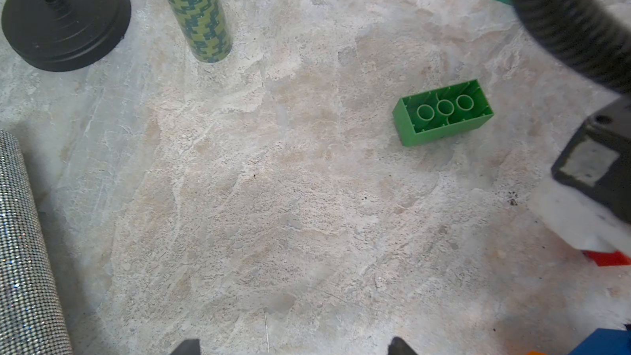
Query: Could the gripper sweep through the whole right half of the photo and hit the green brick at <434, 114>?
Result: Yes
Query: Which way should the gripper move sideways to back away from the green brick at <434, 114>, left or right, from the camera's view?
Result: Left
